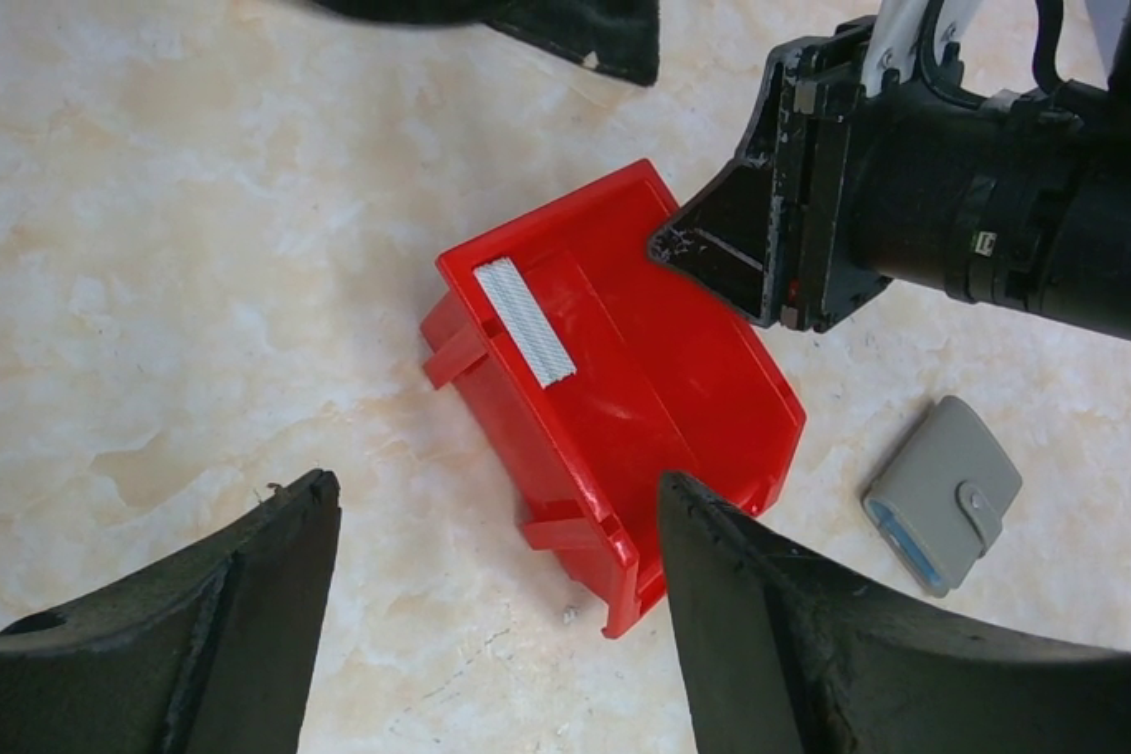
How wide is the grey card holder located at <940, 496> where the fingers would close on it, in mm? about 80 mm
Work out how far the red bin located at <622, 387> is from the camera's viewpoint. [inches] about 15.0 in
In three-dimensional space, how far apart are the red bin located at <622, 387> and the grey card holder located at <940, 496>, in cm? about 21.3 cm
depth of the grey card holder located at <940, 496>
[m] about 0.423 m
